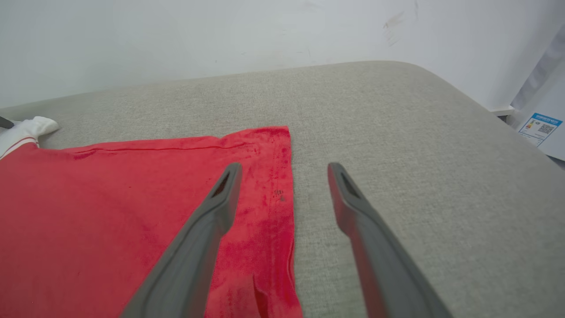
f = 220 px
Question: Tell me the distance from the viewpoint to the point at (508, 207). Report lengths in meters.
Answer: About 0.165 m.

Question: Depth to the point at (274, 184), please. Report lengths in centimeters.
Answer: Roughly 17.8 cm.

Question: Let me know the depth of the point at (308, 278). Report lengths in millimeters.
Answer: Roughly 137 mm from the viewpoint.

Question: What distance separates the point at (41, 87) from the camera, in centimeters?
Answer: I'd estimate 52.7 cm.

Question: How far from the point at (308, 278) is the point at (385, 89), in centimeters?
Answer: Looks like 26.3 cm.

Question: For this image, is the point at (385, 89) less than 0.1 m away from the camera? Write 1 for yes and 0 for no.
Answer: 0

